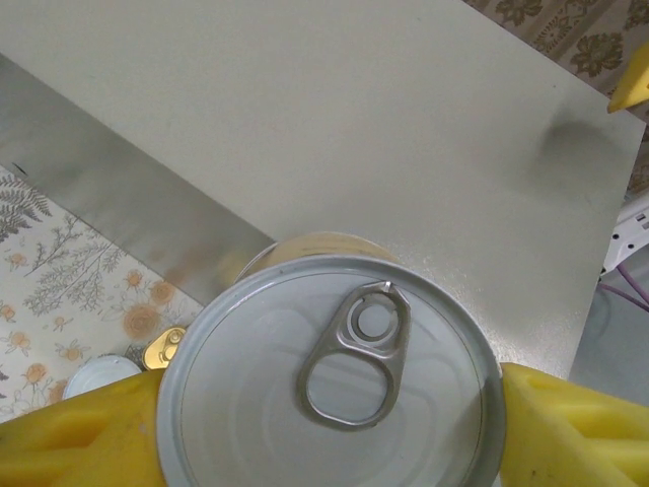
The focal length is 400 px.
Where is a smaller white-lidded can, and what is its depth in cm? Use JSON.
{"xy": [239, 423], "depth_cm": 8.8}
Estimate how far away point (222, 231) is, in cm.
20.2
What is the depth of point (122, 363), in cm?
39.9
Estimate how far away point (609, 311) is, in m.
0.621
